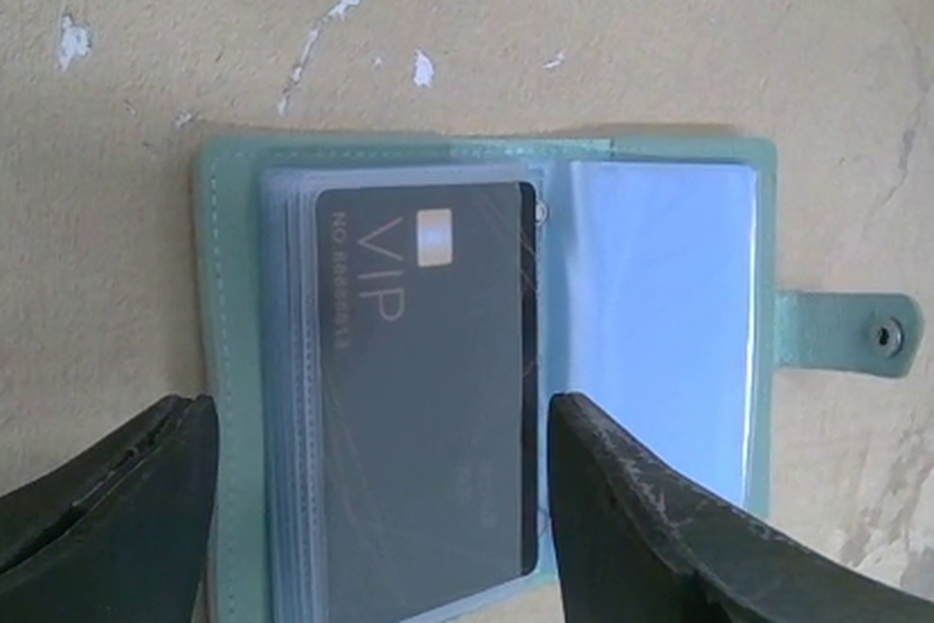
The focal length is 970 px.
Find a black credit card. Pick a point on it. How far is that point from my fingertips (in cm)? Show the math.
Where the fingertips would meet: pixel (377, 418), depth ≈ 14.8 cm
Black credit card: pixel (424, 246), depth ≈ 18.8 cm
Forward = object depth - fingertip depth = 18.8 - 14.8 = 4.0 cm
Right of the fingertips ≈ 0.7 cm
Down from the fingertips ≈ -2.7 cm
Total distance = √(forward² + right² + down²) = √(4.0² + 0.7² + (-2.7)²) = 4.9 cm
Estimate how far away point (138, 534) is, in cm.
10.5
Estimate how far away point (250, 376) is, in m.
0.176
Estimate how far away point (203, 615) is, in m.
0.182
